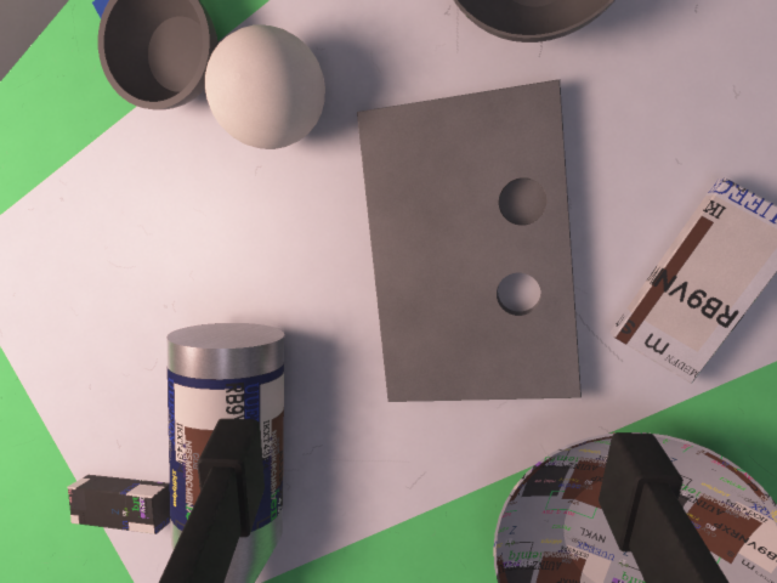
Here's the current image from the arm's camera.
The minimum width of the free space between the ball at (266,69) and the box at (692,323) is 17.5 centimetres.
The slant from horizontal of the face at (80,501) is 0 degrees.
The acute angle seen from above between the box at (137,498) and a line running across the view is 2 degrees.
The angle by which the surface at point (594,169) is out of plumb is 90 degrees.
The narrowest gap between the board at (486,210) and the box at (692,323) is 1.6 centimetres.
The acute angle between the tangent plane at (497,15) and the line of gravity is 49 degrees.
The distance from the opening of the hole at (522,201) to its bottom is 0.8 centimetres.
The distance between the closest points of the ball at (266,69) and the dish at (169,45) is 0.8 centimetres.
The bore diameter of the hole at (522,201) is 2.2 centimetres.
